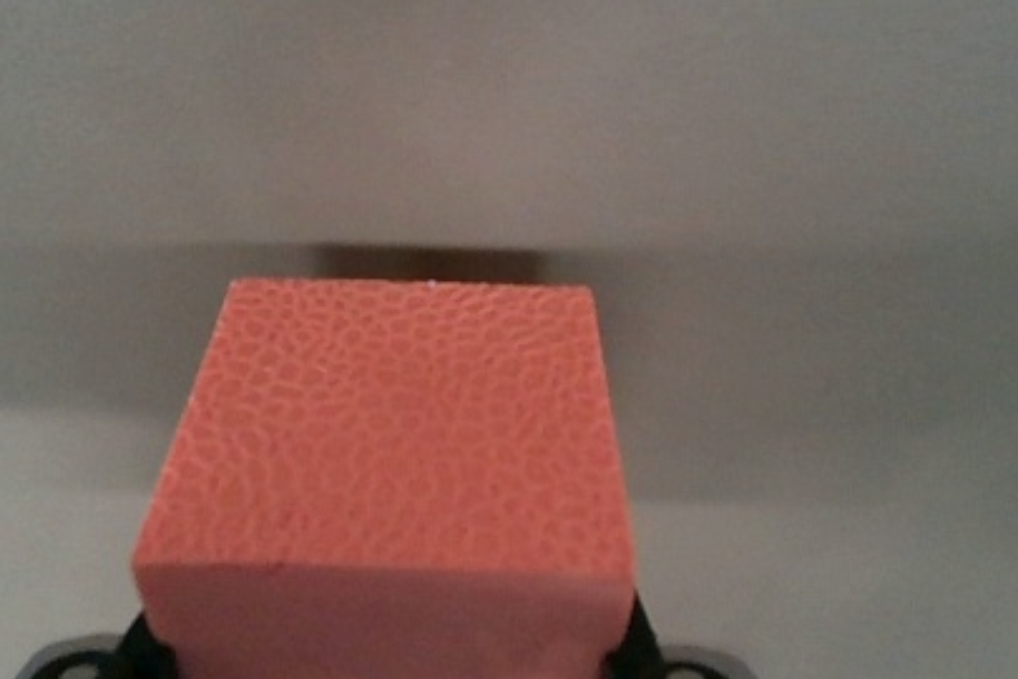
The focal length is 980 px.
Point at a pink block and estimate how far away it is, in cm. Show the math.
Location: (388, 564)
Edge pixels: (137, 554), (632, 566)
Size in the image = √((632 − 137)² + (566 − 554)²) = 495 px
Actual size ≈ 5.7 cm
Depth = focal length × actual size ÷ size in the image = 980 × 5.7 ÷ 495 = 11.3 cm
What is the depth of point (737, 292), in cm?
17.5
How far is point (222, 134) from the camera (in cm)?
15.8
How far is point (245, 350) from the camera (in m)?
0.139
